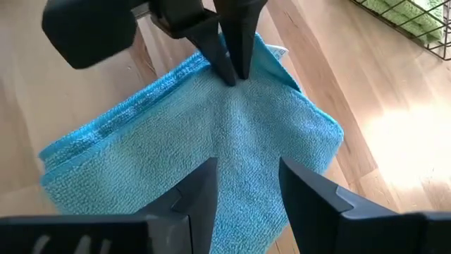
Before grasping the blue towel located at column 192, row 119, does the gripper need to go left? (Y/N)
Y
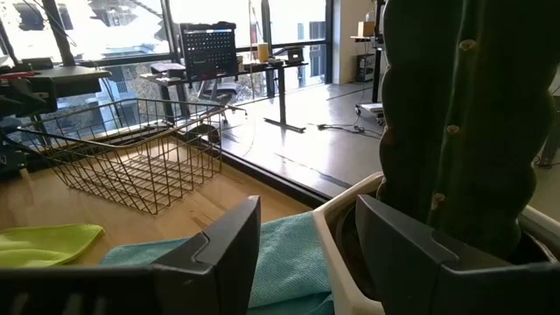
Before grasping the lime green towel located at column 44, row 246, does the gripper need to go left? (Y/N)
Y
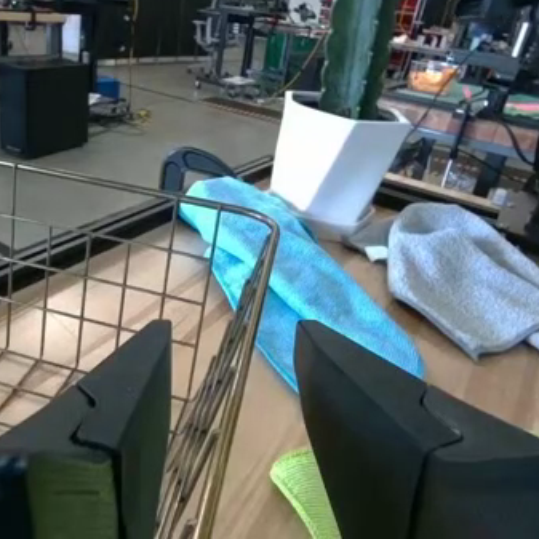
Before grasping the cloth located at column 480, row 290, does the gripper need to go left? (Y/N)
N
